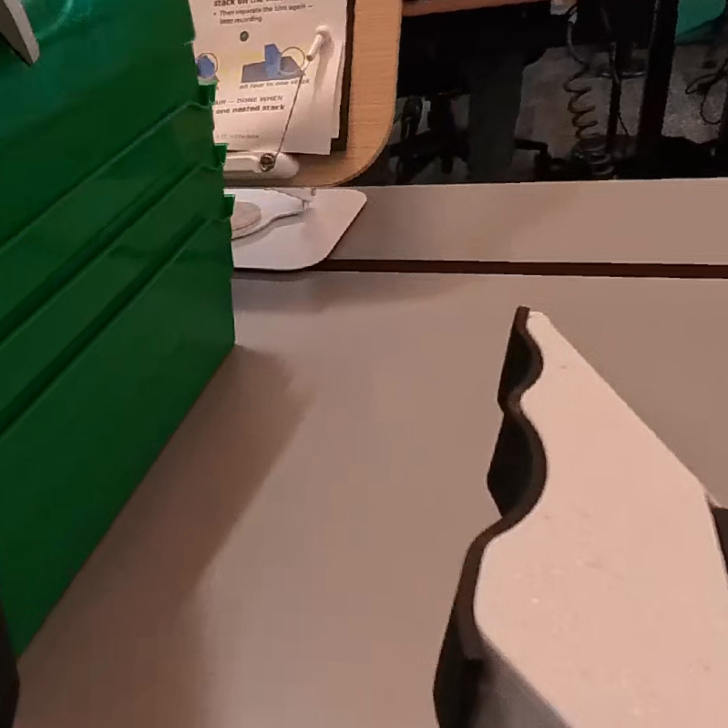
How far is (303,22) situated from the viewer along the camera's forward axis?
19.18 inches

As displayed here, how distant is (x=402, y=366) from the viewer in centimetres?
46.2

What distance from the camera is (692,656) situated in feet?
0.247

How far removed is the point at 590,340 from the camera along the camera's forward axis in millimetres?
474

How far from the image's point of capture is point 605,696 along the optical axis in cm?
7.0

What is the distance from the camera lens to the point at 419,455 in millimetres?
391

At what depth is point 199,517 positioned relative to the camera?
357 millimetres

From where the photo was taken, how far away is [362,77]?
1.597 ft

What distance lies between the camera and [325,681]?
0.284 metres
